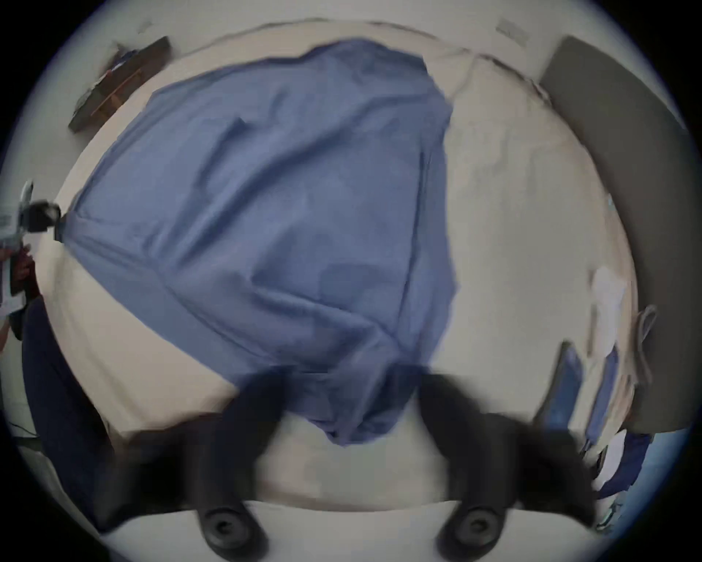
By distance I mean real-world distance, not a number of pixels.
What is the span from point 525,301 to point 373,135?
203 millimetres

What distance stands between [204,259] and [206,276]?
0.046 feet

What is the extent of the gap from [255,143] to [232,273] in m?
0.123

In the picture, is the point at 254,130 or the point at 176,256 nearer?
the point at 176,256

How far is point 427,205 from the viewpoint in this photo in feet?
0.493

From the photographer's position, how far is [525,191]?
16.3cm

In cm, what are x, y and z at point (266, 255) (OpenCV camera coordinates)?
(-5.8, -1.8, 13.6)

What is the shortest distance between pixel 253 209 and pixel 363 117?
0.142 m

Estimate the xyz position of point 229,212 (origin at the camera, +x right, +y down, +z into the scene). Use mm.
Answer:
(-96, -55, 141)

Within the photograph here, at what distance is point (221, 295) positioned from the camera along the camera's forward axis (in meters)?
0.133

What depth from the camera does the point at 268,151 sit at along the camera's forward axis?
0.486ft

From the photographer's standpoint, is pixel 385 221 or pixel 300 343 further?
pixel 300 343

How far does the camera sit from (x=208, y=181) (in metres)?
0.145

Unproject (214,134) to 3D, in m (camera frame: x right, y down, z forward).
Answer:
(-0.145, -0.156, 0.153)

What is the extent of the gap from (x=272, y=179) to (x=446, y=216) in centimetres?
14.3

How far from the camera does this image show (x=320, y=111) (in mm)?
164

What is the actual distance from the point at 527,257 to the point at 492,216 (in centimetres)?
5.3

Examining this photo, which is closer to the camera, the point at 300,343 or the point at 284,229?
the point at 284,229

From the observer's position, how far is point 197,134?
15.4 centimetres

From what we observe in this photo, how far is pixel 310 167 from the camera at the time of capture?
0.154 m

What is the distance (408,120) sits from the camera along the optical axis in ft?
0.558
